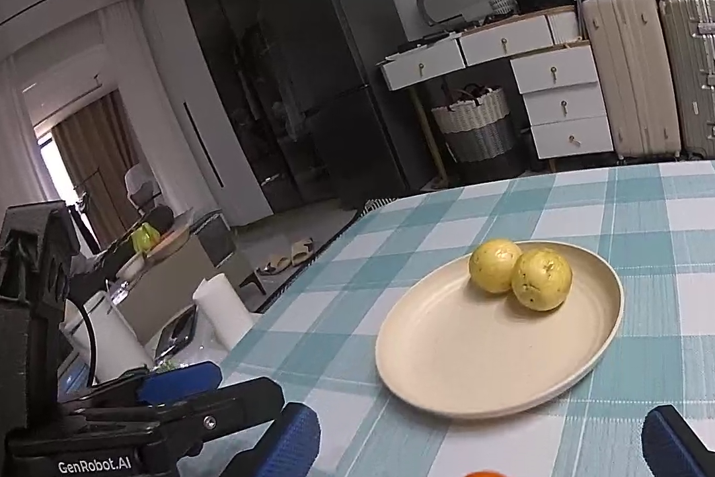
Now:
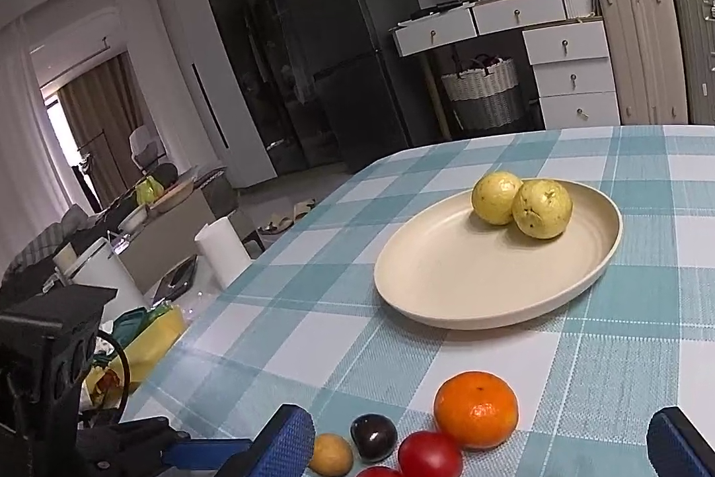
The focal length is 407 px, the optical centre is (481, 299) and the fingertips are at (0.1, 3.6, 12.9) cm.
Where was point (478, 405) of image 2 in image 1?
out of view
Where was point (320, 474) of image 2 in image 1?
out of view
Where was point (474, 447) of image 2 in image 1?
out of view
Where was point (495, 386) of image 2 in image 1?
out of view
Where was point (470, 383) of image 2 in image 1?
out of view
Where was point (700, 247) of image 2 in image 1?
[703, 308]
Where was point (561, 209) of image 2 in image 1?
[560, 281]
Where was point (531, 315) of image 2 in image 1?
[535, 403]
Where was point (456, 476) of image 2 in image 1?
out of view
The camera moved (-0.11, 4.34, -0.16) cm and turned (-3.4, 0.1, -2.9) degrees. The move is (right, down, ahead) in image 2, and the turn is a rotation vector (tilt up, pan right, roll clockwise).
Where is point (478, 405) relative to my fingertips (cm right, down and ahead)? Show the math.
Same point in image 1: out of view, so can't triangulate
Depth by eye ~ 19.8 cm
Right of the camera ~ -0.1 cm
Down from the camera ~ 5.3 cm
Offset = (right, down, depth) - fingertips = (-0.1, 5.3, 19.8) - (0.1, 3.6, 12.9) = (-0.2, 1.7, 6.9) cm
Would closing now pinch that exact spot? no
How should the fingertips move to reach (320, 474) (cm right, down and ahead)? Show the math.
Same point in image 1: out of view, so can't triangulate
Depth by eye ~ 21.0 cm
Right of the camera ~ -9.5 cm
Down from the camera ~ 10.3 cm
Offset = (right, down, depth) - fingertips = (-9.5, 10.3, 21.0) - (0.1, 3.6, 12.9) = (-9.6, 6.7, 8.1) cm
Would closing now pinch that exact spot? no
